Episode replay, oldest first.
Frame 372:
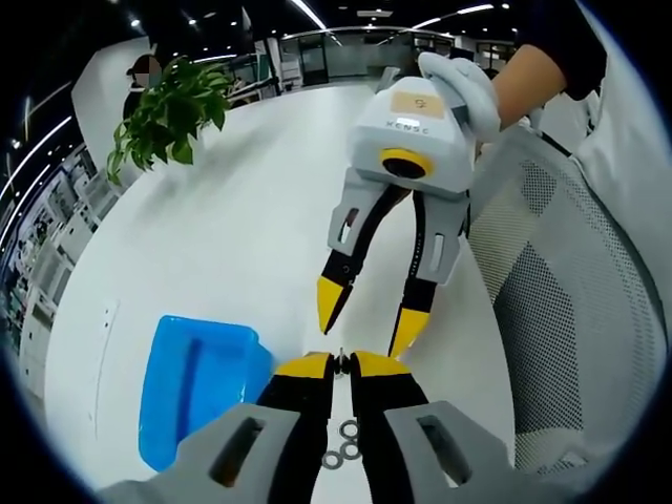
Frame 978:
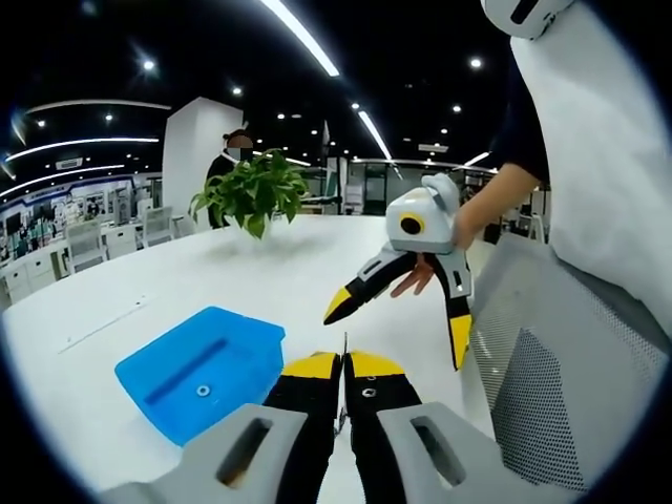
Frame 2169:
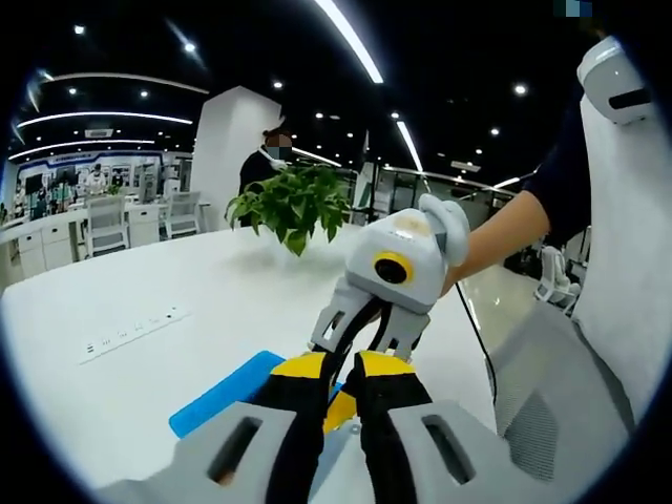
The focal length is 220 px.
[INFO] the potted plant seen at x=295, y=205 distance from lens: 576 mm.
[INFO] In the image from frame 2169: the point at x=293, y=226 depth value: 625 mm.
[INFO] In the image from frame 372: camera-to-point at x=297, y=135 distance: 553 mm.
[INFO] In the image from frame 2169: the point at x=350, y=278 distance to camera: 179 mm.
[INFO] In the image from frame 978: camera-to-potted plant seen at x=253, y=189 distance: 557 mm.
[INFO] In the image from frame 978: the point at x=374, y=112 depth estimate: 3844 mm.
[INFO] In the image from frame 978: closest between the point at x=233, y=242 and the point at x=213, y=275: The point at x=213, y=275.
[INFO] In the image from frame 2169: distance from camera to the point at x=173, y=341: 273 mm.
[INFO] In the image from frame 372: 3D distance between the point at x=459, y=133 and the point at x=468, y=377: 191 mm.
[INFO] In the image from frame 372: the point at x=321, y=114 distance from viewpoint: 693 mm.
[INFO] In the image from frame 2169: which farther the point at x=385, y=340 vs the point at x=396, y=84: The point at x=396, y=84.
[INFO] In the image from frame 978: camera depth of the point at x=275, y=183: 620 mm.
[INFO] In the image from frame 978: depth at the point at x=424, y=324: 309 mm.
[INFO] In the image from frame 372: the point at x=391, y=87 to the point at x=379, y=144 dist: 36 mm.
